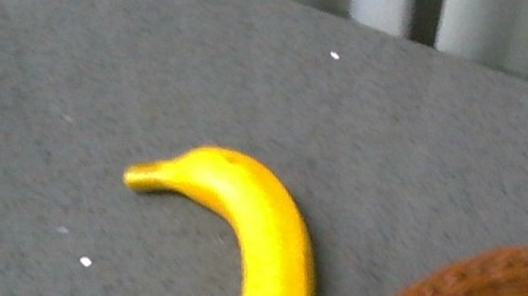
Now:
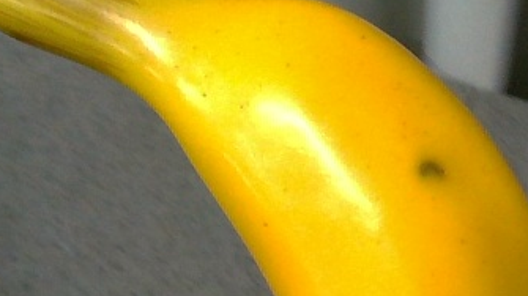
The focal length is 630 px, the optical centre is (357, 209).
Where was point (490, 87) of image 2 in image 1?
[397, 33]
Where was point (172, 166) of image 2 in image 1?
[153, 69]
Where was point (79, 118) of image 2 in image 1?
[74, 33]
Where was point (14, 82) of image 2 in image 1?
[16, 4]
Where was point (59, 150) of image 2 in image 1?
[58, 53]
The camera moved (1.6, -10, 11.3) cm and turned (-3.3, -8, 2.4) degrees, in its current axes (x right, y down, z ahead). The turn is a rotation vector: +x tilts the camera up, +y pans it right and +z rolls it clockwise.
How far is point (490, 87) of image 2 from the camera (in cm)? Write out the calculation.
Same point in image 1: (397, 33)
Lens distortion: small
With the camera's turn undone = (397, 33) rotated by (3.3, 8, -2.4) degrees = (480, -14)
Disparity in y = -14 - 87 = -101 px
Pixels from centre = -14 - 209 = -223 px
Depth = (focal length * move down - pixels from centre * move ahead) / disparity = (630 * (-10) - (-223) * 11.3) / (-101) = (-6300 - (-2519.9)) / (-101) = -3780.1 / (-101) = 37.4 cm
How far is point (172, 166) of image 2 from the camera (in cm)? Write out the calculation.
Same point in image 1: (153, 69)
Lens distortion: small
With the camera's turn undone = (153, 69) rotated by (3.3, 8, -2.4) degrees = (238, 43)
Disparity in y = 43 - 166 = -123 px
Pixels from centre = 43 - 209 = -166 px
Depth = (focal length * move down - pixels from centre * move ahead) / disparity = (630 * (-10) - (-166) * 11.3) / (-123) = (-6300 - (-1875.8)) / (-123) = -4424.2 / (-123) = 36.0 cm
